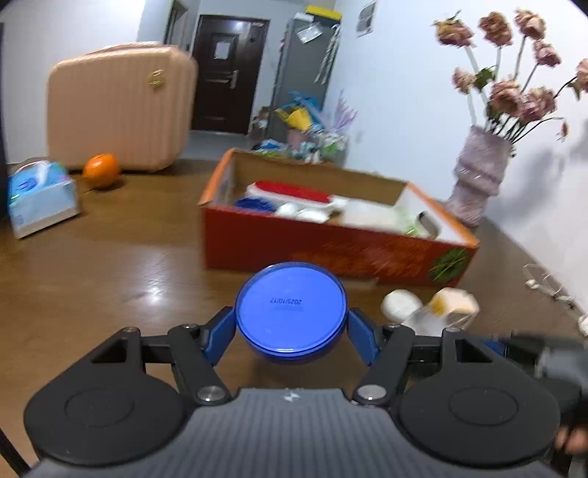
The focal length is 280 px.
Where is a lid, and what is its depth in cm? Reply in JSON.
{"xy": [291, 312], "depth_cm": 14.0}
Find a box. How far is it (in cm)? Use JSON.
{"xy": [330, 243], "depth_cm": 26.3}
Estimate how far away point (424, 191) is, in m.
1.11
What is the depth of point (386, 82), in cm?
144.8
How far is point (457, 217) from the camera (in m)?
0.60
